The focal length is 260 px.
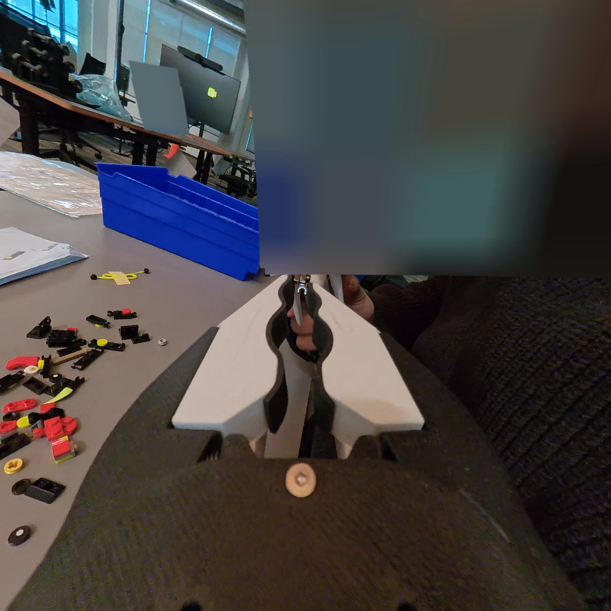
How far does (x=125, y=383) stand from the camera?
23.1cm

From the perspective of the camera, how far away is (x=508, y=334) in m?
0.165

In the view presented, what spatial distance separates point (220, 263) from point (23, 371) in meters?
0.310

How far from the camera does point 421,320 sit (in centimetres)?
34.1

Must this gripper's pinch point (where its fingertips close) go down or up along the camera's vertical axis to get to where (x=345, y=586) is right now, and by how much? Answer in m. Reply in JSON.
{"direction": "down", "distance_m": 0.056}

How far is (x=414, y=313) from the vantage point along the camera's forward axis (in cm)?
34.3

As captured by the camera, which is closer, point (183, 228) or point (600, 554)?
point (600, 554)

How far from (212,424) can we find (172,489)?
0.016 meters

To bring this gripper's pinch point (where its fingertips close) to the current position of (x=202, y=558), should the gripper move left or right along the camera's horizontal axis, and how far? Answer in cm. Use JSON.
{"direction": "left", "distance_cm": 1.6}

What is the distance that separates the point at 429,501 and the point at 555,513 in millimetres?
120

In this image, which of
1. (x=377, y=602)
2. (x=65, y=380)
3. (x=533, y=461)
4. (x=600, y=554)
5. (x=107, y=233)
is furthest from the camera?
(x=107, y=233)

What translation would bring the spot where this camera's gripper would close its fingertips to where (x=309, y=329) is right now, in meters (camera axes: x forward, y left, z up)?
(0.093, -0.003, -0.038)

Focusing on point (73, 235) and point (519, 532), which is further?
point (73, 235)

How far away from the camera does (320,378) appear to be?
0.078m

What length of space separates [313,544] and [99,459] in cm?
5.5

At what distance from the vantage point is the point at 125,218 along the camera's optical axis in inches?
17.56

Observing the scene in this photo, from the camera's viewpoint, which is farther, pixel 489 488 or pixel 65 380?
pixel 65 380

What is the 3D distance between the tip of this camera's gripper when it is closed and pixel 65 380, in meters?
0.217

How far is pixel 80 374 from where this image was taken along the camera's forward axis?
0.732ft

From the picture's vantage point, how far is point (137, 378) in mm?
240

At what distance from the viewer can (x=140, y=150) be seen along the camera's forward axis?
259.5 centimetres

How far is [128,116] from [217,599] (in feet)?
9.462

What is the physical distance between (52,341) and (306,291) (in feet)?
0.822

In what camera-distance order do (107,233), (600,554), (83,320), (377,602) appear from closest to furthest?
(377,602), (600,554), (83,320), (107,233)

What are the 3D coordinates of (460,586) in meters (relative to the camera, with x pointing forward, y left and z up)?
(0.038, -0.023, -0.042)

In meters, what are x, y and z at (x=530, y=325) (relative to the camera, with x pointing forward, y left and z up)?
(0.153, -0.134, -0.012)

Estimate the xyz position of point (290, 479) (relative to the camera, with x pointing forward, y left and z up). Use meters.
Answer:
(0.051, 0.003, -0.034)
